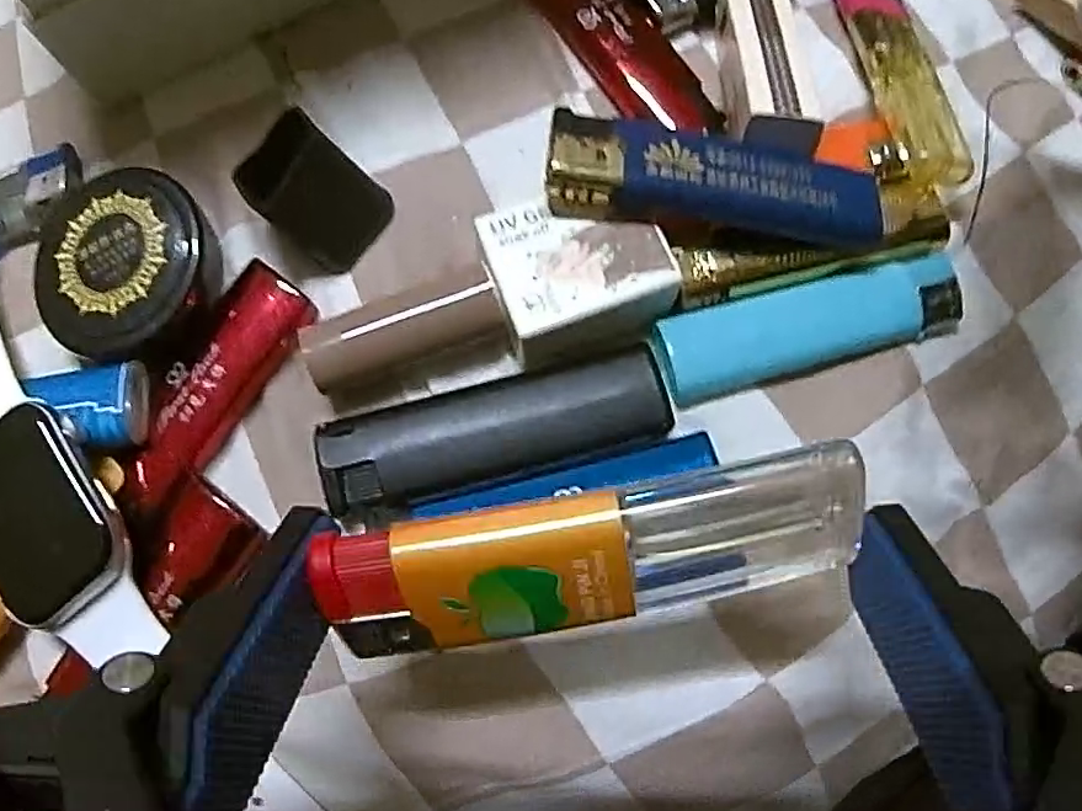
With the photo rotated by one half turn, is the grey lighter at column 494, row 433 to the left or right of the light blue lighter at column 800, row 326? -> right
Putting the grey lighter at column 494, row 433 and the white-strapped smartwatch in a lunchbox without changing their sideways order in the image, on which side does the white-strapped smartwatch end up: right or left? -> left
If one arm comes in from the left edge of the photo and another from the right, which arm is nearer to the white-strapped smartwatch, left or right? -> left
